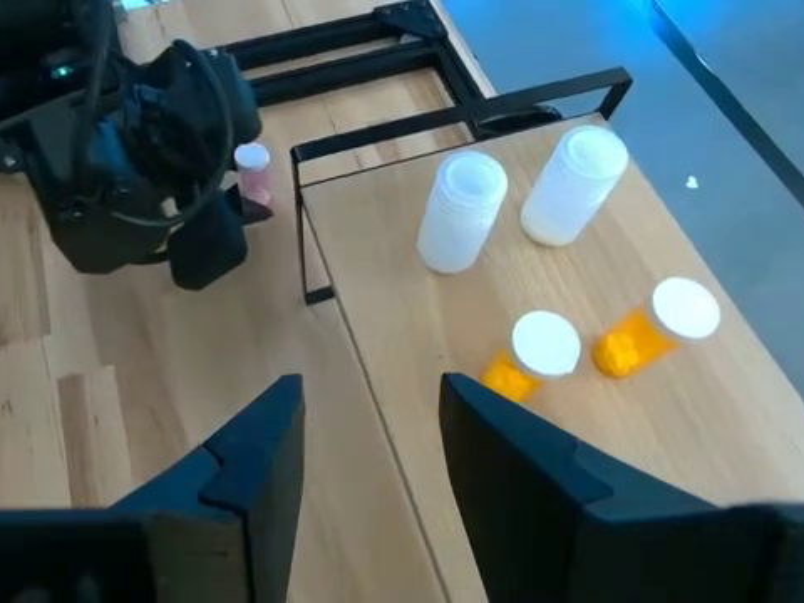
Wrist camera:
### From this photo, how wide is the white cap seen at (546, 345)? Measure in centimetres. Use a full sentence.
To fit around the white cap seen at (546, 345), the fingers should spread 2.7 centimeters.

